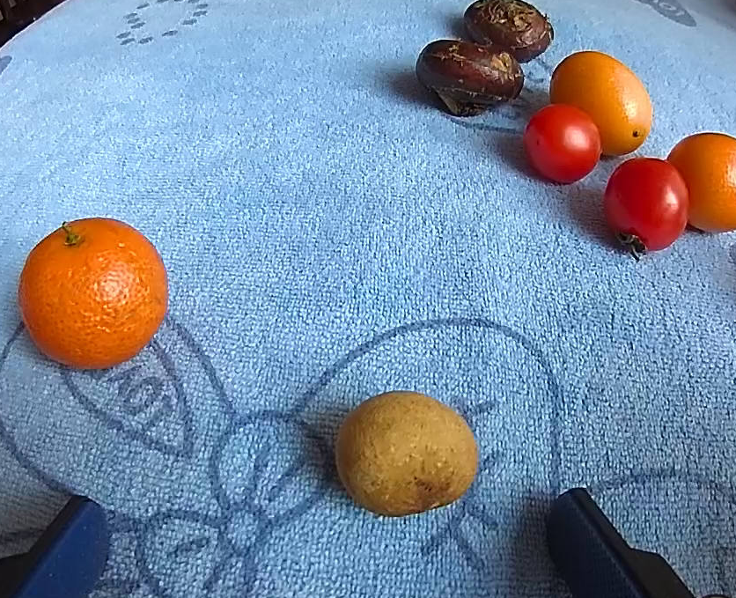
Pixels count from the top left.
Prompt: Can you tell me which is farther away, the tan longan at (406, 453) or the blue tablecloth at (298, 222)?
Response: The farther one is the blue tablecloth.

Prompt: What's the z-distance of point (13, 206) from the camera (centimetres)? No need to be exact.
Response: The camera is 16 centimetres from point (13, 206).

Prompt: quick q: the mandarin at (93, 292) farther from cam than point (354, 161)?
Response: no

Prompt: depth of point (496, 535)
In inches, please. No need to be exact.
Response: 4 inches, roughly.

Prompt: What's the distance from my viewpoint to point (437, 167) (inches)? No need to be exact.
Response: 7 inches from the camera.

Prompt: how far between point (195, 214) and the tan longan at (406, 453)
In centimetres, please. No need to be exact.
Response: Roughly 10 centimetres.

